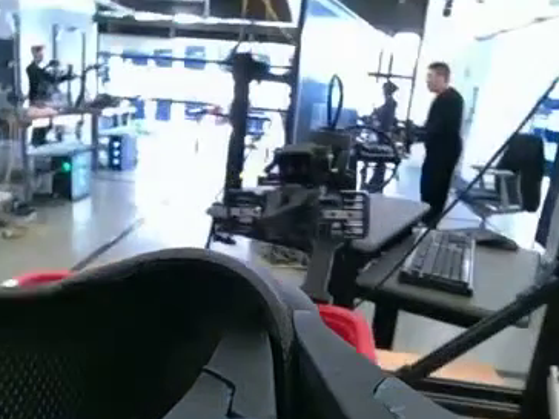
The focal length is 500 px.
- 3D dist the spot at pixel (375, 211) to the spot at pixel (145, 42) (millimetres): 4332
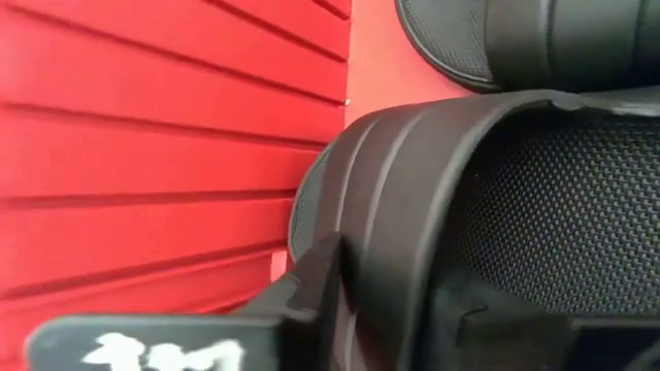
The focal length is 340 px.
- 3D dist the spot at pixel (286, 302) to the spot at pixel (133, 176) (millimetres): 120
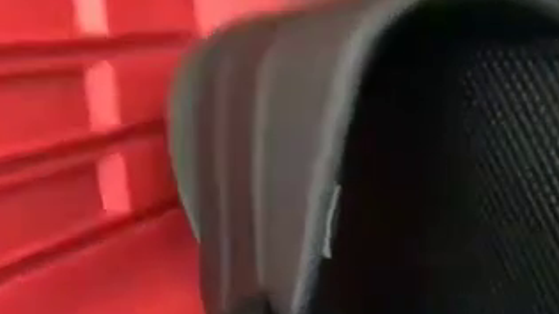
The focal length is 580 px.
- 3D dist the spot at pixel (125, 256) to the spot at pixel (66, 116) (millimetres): 51
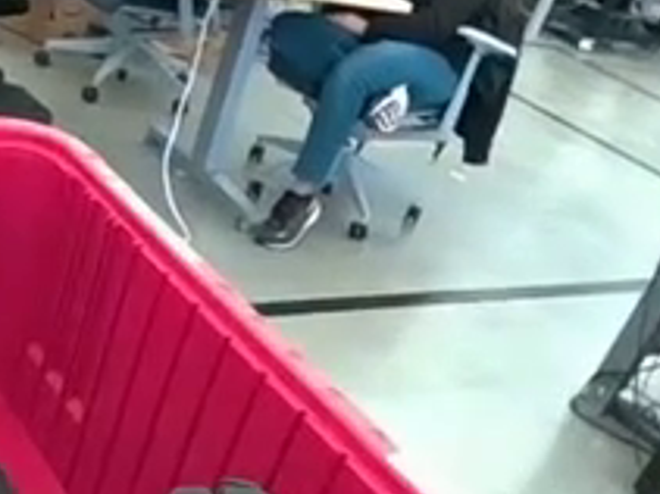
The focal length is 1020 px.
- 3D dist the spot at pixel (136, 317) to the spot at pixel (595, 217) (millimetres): 4101
